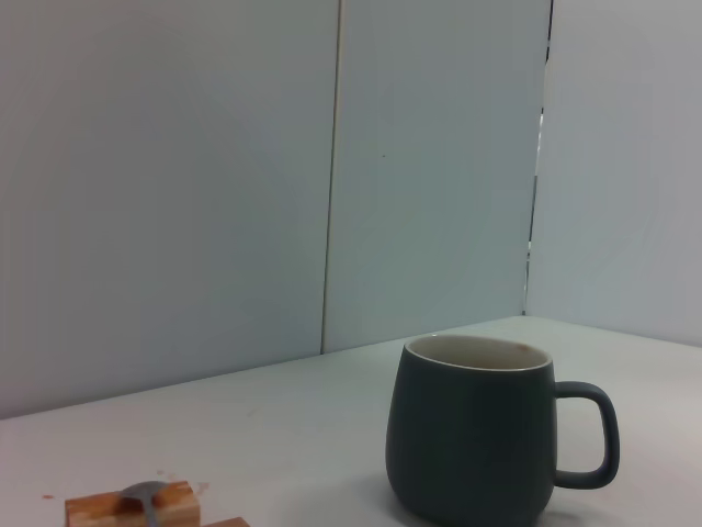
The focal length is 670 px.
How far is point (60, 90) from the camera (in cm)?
45.6
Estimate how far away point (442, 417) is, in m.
0.338
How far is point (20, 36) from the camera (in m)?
0.433
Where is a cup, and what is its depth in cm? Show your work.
Pixel: (472, 444)
Edges: (387, 430), (616, 430)
Apparent span = 616 - 387 = 229 px
Actual span ~ 12.1 cm
Distance from the camera = focal length * actual span / apparent span = 670 * 12.1 / 229 = 35.4 cm
